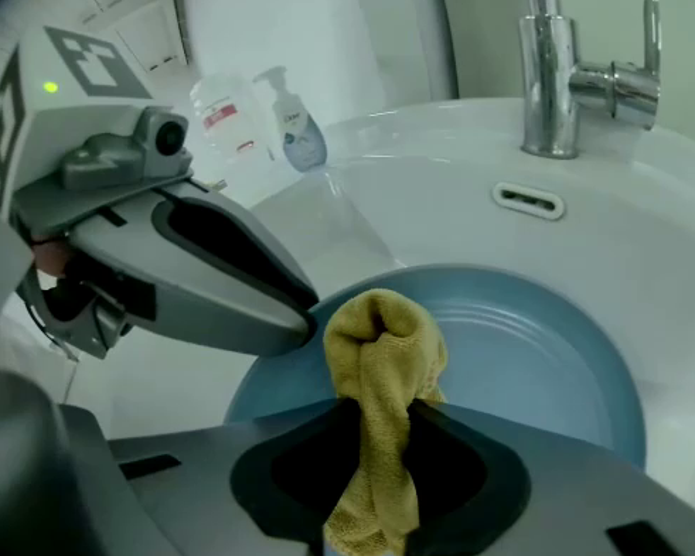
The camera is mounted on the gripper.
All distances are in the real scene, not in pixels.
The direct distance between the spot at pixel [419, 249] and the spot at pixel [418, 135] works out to 160 mm.
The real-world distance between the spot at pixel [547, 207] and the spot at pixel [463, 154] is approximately 84 mm.
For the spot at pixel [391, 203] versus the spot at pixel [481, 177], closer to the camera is the spot at pixel [481, 177].
